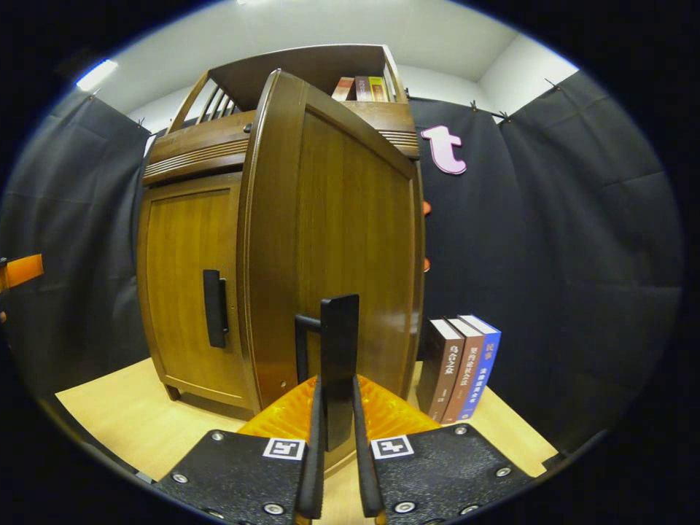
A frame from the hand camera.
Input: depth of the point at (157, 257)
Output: That's 357 mm.
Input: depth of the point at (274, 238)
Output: That's 139 mm.
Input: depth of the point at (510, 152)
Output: That's 858 mm.
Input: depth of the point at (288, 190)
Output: That's 147 mm.
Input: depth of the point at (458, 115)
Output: That's 900 mm.
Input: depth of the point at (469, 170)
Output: That's 884 mm.
